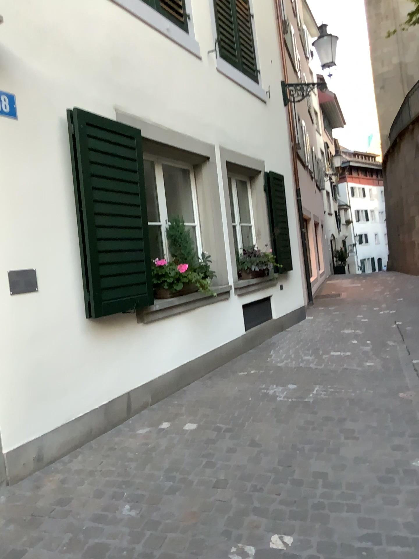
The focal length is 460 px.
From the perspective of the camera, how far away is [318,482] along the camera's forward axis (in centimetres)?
252

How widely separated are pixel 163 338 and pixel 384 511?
8.13ft

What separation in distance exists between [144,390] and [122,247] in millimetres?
1242

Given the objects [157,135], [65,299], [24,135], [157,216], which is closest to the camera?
[24,135]

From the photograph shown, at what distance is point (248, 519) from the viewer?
2.23 metres

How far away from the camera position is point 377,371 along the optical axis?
4398mm

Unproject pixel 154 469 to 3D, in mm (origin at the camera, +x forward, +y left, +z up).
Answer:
(2768, 319, -1168)

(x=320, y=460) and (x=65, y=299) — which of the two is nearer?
(x=320, y=460)

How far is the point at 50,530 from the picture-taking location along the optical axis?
2.24 m

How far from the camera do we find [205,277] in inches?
193

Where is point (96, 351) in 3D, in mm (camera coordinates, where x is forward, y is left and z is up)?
(3475, 842, -585)

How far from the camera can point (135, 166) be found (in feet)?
12.4

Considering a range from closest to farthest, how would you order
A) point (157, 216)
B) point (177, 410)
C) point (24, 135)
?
point (24, 135)
point (177, 410)
point (157, 216)

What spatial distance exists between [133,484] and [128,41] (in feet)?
11.7

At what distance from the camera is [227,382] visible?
4.46m

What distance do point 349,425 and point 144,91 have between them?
3.31 m

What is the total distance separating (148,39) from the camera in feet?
14.4

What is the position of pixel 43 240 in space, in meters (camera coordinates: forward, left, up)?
(3.07, 1.09, 0.22)

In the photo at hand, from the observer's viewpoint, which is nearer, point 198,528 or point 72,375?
point 198,528

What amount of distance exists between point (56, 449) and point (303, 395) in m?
1.99

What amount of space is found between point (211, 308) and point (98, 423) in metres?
1.94

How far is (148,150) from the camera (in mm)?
4664

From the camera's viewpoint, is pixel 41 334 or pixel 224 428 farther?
pixel 224 428
